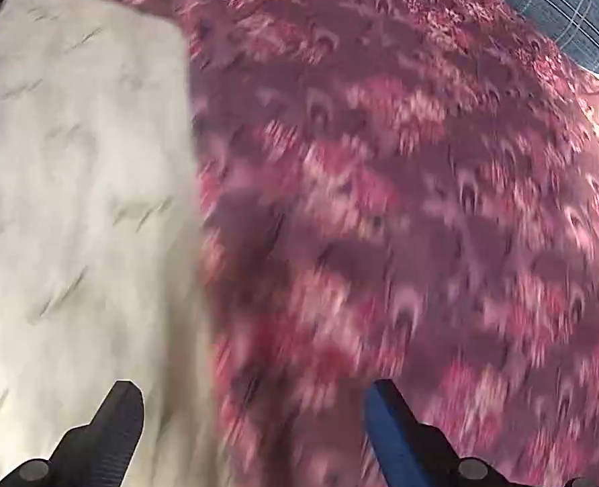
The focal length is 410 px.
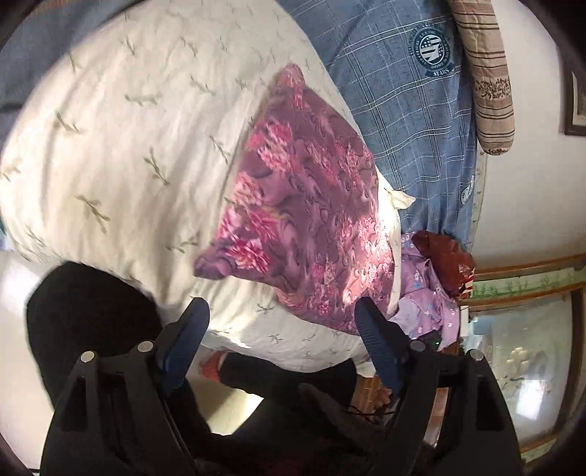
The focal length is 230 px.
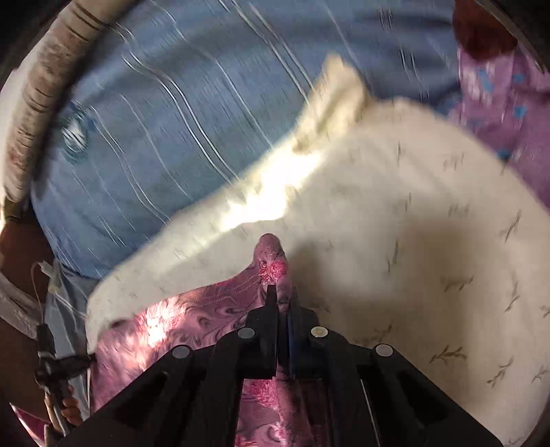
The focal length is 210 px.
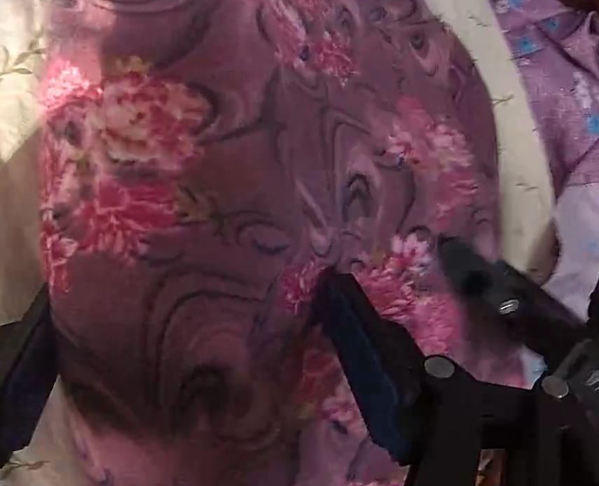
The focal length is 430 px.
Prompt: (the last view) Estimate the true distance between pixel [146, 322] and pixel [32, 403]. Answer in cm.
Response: 3.1 cm

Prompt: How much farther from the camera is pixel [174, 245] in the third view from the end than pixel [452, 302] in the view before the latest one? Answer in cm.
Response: 3.9 cm

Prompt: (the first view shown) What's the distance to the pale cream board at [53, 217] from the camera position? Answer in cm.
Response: 16.3 cm

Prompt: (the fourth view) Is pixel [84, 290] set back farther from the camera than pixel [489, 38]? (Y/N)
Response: N

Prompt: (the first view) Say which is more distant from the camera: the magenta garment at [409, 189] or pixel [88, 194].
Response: The magenta garment at [409, 189]

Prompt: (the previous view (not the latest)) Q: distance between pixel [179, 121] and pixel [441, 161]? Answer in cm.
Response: 32.1 cm

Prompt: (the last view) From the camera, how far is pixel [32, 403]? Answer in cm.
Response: 7.2 cm

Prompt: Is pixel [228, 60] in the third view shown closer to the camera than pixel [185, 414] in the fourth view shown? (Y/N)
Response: N

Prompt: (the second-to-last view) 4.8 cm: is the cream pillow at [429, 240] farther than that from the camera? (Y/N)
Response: Y

